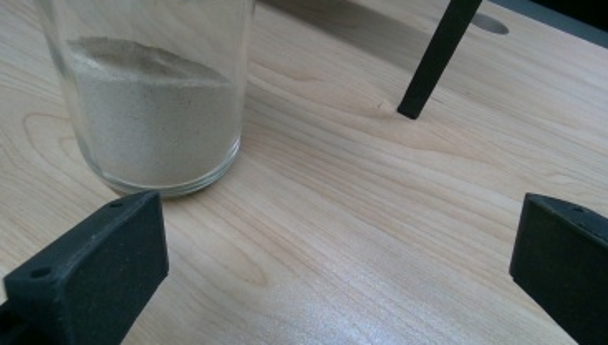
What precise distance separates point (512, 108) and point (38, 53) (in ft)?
0.591

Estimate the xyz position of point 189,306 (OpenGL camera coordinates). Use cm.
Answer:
(-2.2, -2.6, -6.9)

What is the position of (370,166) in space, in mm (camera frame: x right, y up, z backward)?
(20, 2, -109)

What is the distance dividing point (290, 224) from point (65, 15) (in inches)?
2.31

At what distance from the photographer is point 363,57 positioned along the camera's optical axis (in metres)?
0.160

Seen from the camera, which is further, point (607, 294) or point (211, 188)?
point (211, 188)

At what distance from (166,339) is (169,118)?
4.0cm

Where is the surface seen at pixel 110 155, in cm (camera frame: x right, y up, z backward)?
(-3.9, 0.3, -7.2)

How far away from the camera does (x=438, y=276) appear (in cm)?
8.6

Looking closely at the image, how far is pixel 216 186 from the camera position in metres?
0.090

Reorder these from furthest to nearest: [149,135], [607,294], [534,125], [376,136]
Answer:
[534,125], [376,136], [149,135], [607,294]

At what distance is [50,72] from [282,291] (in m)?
0.096

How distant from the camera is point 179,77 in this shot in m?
0.061

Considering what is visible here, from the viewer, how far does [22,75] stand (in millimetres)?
104

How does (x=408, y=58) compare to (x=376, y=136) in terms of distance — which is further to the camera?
(x=408, y=58)

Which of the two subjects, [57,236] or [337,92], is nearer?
[57,236]

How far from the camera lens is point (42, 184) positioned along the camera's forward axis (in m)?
0.081

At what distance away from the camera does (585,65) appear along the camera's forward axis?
216 millimetres

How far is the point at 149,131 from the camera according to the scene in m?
0.066

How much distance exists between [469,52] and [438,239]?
0.451 ft

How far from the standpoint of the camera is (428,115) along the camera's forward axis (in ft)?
0.450

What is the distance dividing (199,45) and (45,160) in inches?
2.15

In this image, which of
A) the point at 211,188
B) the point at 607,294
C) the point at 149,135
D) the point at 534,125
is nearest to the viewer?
the point at 607,294
